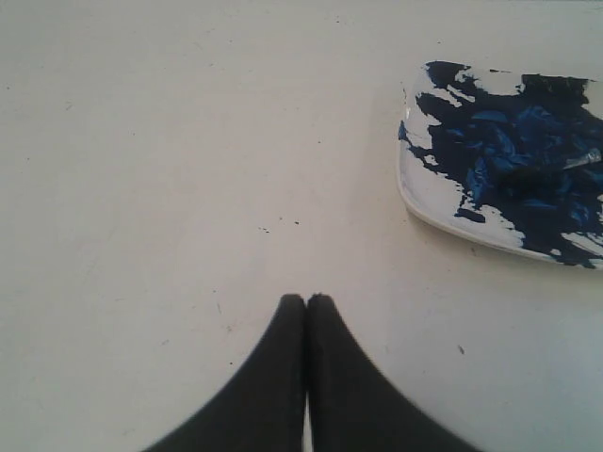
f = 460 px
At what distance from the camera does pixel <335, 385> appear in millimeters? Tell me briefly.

76 millimetres.

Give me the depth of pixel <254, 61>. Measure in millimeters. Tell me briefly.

Close to 502 millimetres.

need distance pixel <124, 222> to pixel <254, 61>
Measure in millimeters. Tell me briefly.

Around 257 millimetres.

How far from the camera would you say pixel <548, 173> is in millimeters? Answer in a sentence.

It's 353 millimetres away.

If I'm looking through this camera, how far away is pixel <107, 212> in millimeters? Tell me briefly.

328 millimetres from the camera.

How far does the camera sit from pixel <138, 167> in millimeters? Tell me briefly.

Close to 366 millimetres.

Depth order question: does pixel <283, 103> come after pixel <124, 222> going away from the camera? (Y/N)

Y

